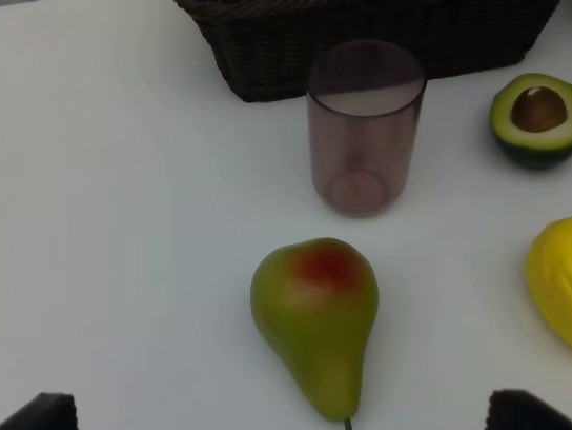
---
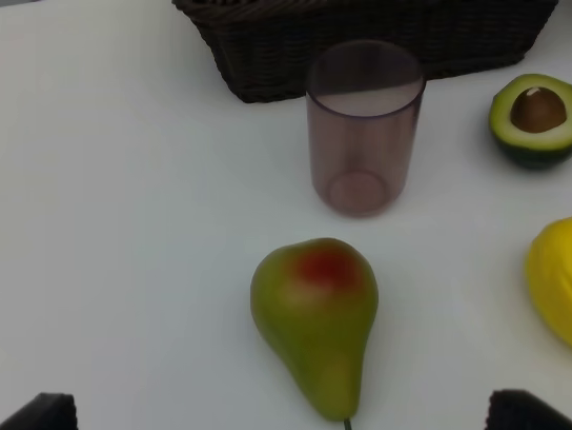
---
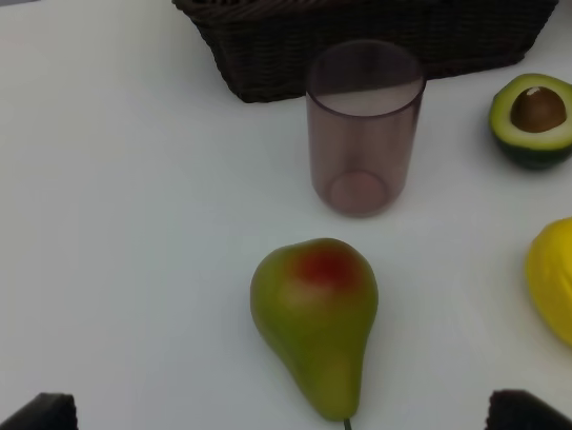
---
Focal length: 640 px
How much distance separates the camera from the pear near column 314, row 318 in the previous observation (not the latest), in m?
Around 0.333 m

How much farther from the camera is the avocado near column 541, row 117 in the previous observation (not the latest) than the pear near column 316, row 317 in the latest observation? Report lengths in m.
0.083 m

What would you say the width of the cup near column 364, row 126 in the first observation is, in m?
Around 0.066 m

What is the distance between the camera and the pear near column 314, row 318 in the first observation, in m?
Around 0.333 m

